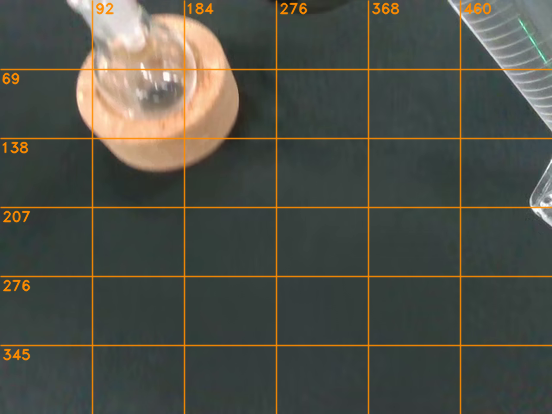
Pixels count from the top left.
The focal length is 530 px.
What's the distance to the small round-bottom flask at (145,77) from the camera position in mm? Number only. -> 251
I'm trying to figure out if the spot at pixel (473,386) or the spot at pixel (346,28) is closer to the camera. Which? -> spot at pixel (473,386)
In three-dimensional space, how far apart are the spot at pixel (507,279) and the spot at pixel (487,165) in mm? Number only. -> 56
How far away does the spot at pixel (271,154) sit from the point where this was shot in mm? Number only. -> 277
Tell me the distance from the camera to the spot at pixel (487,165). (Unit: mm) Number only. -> 256
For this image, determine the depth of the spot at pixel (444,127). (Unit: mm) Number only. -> 267
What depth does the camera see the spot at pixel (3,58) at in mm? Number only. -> 332
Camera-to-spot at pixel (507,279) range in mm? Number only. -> 235
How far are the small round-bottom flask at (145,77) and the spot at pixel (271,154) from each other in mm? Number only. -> 73
